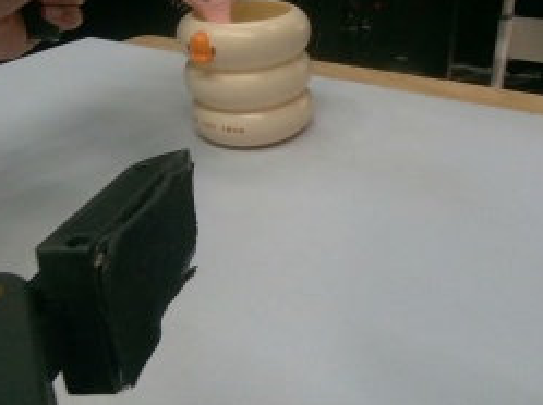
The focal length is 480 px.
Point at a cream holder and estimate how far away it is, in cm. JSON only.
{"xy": [247, 66], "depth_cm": 34.0}
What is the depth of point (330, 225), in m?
0.29
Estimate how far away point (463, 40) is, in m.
1.90
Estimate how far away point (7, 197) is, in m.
0.33
